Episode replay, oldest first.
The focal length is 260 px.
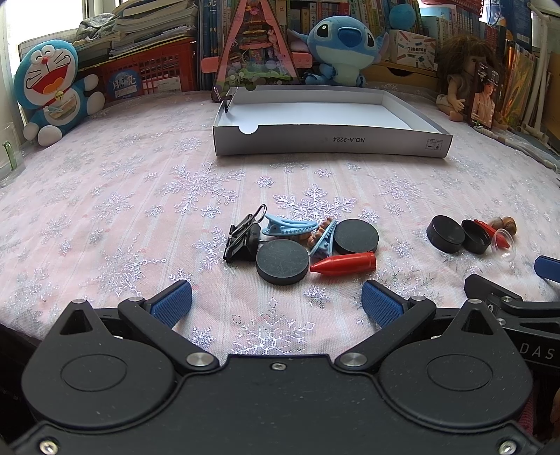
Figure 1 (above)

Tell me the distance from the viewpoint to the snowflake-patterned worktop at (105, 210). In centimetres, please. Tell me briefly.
It's 20.9 cm away.
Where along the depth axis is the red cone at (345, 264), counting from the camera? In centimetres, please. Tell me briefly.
Close to 15.5 cm.
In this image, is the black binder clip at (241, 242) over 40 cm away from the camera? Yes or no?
No.
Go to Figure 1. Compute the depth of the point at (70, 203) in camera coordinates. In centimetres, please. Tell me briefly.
Roughly 21.9 cm from the viewpoint.
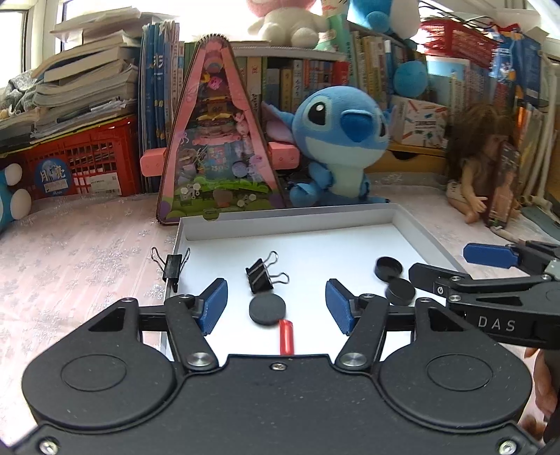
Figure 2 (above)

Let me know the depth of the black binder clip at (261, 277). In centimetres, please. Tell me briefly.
That's 25.1 cm.
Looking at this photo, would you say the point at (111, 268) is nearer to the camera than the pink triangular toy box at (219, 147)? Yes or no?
Yes.
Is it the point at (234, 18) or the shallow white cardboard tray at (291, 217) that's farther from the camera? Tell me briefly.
The point at (234, 18) is deeper.
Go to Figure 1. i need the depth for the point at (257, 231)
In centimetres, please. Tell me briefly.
17.7 cm.
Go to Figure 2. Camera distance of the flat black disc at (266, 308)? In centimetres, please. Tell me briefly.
It's 22.2 cm away.
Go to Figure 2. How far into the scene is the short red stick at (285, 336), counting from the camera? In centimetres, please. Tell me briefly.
I'd say 19.7 cm.
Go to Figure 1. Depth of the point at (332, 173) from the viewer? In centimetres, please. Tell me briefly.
The point at (332, 173) sits about 25.1 cm away.
